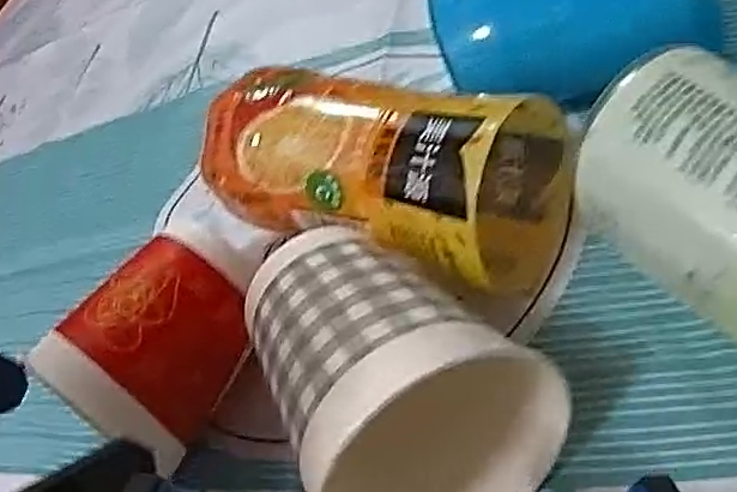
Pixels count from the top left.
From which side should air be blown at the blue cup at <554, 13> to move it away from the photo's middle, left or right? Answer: Left
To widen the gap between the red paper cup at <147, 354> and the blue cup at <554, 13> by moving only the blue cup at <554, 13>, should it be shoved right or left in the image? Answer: Right
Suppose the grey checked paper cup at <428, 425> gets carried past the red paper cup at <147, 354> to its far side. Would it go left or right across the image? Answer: Left
